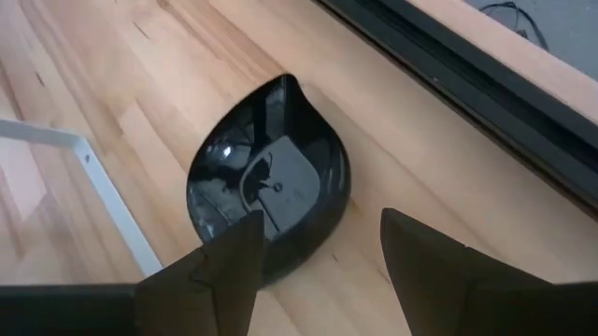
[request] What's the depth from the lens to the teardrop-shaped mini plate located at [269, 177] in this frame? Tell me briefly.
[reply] Maybe 5.7 inches.
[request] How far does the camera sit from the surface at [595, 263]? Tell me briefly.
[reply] Depth: 4.3 inches.
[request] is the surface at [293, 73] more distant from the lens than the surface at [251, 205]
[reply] yes
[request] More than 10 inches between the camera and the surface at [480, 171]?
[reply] no
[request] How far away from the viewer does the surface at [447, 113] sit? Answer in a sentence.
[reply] I'd estimate 5.4 inches.
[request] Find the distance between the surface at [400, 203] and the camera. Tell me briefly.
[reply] Close to 5.5 inches.
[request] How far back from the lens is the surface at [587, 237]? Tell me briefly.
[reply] Roughly 4.4 inches.
